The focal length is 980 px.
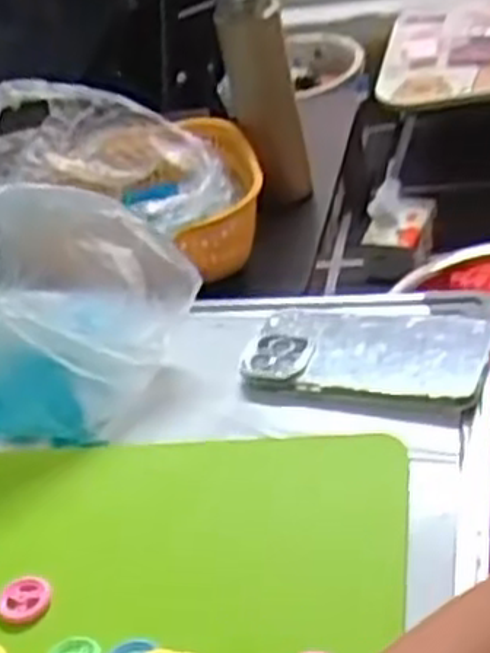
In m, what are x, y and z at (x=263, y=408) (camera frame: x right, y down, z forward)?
(0.012, 0.054, 0.635)

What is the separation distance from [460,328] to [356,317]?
0.251 ft

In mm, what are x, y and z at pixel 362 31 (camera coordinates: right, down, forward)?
(202, -498, 1736)

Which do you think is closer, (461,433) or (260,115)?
(461,433)

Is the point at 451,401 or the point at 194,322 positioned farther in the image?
the point at 194,322

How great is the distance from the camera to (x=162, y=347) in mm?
667

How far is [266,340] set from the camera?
67.7 centimetres

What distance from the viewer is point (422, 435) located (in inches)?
23.74

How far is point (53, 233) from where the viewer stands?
0.672 metres

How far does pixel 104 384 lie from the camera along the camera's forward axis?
0.639 meters

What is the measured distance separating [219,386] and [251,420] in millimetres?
39

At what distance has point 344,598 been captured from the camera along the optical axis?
0.805m

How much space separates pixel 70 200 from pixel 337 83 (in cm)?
108.7

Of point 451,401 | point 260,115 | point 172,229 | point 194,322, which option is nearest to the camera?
point 451,401

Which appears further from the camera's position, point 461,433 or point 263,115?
point 263,115

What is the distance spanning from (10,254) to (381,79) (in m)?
1.007

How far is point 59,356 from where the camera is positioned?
63.2cm

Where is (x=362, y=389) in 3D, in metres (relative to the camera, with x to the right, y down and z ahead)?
(0.075, 0.040, 0.622)

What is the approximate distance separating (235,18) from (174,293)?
347mm

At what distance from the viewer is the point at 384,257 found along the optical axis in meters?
1.543

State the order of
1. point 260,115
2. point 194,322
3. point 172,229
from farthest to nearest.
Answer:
point 260,115, point 172,229, point 194,322

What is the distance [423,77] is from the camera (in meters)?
1.531

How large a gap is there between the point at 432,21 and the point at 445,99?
171mm
